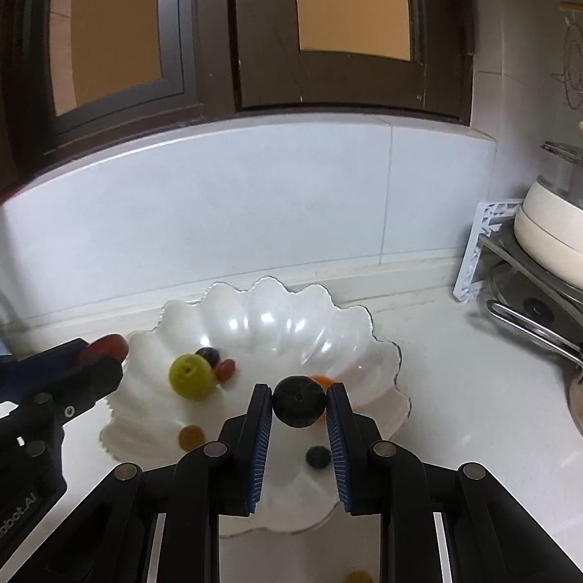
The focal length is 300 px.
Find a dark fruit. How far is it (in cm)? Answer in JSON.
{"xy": [298, 397], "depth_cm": 11.8}
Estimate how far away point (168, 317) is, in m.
0.33
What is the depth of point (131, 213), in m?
0.30
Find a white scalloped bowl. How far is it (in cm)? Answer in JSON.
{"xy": [279, 333], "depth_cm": 35.7}
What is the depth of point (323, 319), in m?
0.34
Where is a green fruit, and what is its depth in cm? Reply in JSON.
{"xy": [191, 377], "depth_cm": 28.2}
